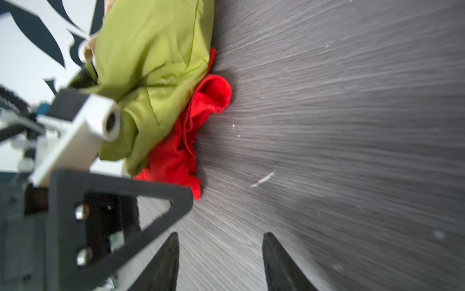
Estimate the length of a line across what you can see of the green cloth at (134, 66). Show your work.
True span ≈ 10.4 cm
Opposite edges: (96, 46), (190, 97)
Apparent span = √((190 - 96)² + (97 - 46)²) = 107 px
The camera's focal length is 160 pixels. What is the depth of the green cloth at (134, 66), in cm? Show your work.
Depth = focal length · true span / apparent span = 160 · 10.4 / 107 = 15.6 cm
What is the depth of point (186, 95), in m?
0.168
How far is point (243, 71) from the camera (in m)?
0.157
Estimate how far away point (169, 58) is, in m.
0.164
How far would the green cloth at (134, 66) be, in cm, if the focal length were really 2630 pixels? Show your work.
Depth = focal length · true span / apparent span = 2630 · 10.4 / 107 = 255.6 cm
